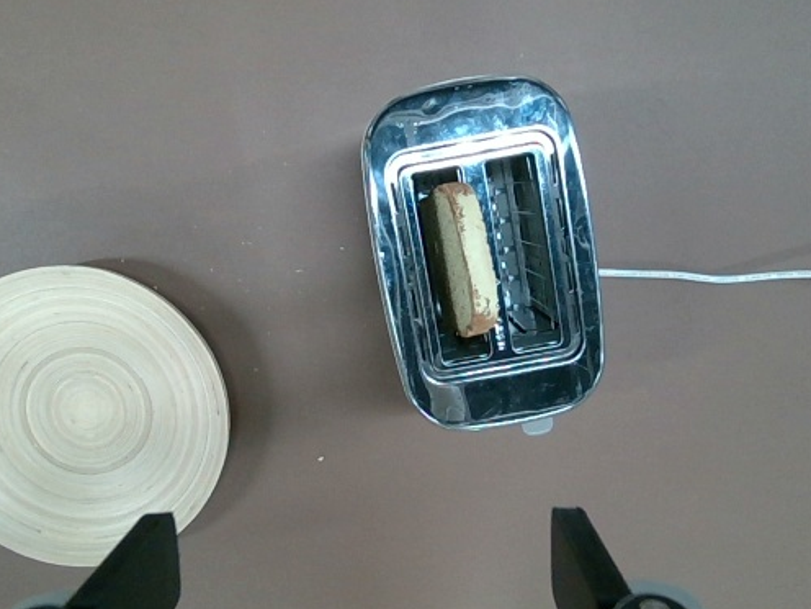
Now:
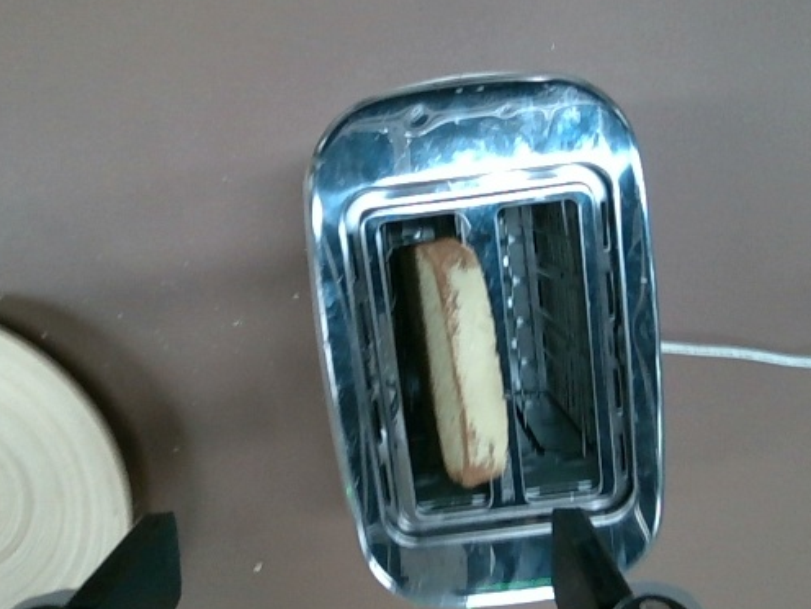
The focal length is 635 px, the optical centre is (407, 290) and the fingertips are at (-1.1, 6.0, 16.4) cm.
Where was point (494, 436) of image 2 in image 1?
[489, 295]
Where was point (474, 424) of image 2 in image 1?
[477, 285]
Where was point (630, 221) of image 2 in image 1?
[569, 166]
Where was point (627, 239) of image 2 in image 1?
[567, 176]
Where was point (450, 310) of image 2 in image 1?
[458, 218]
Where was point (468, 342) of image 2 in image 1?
[470, 236]
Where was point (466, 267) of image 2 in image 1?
[467, 193]
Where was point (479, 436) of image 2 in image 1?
[480, 293]
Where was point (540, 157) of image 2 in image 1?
[509, 128]
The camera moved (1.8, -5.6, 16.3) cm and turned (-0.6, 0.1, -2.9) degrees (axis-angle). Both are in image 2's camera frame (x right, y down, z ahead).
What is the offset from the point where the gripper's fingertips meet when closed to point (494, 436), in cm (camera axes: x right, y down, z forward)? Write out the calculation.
Same point in image 1: (489, 295)
Lens distortion: small
Without the rotation = (489, 295) rotated by (0.6, -0.1, 2.9) degrees = (488, 292)
Disparity in y = 292 - 436 = -144 px
Pixels from centre = 292 - 290 = 2 px
Depth = (focal length · move down - pixels from centre · move ahead) / disparity = (635 · (-5.6) - 2 · 16.3) / (-144) = (-3556 - 32.6) / (-144) = -3588.6 / (-144) = 24.9 cm
Right of the camera = (x - centre x) · depth / focal length = (494 - 407) · 24.9 / 635 = 3.4 cm
Down from the camera = (y - centre y) · depth / focal length = (436 - 290) · 24.9 / 635 = 5.7 cm
Offset = (right, down, depth) - fingertips = (3.4, 5.7, 24.9) - (-1.1, 6.0, 16.4) = (4.5, -0.3, 8.5) cm
Between the fingers? no
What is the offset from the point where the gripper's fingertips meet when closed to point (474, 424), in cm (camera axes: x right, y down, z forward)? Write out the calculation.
Same point in image 1: (477, 285)
Lens distortion: small
Without the rotation = (477, 285) rotated by (0.6, -0.1, 2.9) degrees = (476, 282)
Disparity in y = 282 - 424 = -142 px
Pixels from centre = 282 - 290 = -8 px
Depth = (focal length · move down - pixels from centre · move ahead) / disparity = (635 · (-5.6) - (-8) · 16.3) / (-142) = (-3556 - (-130.4)) / (-142) = -3425.6 / (-142) = 24.1 cm
Right of the camera = (x - centre x) · depth / focal length = (474 - 407) · 24.1 / 635 = 2.5 cm
Down from the camera = (y - centre y) · depth / focal length = (424 - 290) · 24.1 / 635 = 5.1 cm
Offset = (right, down, depth) - fingertips = (2.5, 5.1, 24.1) - (-1.1, 6.0, 16.4) = (3.6, -0.9, 7.7) cm
Between the fingers? no
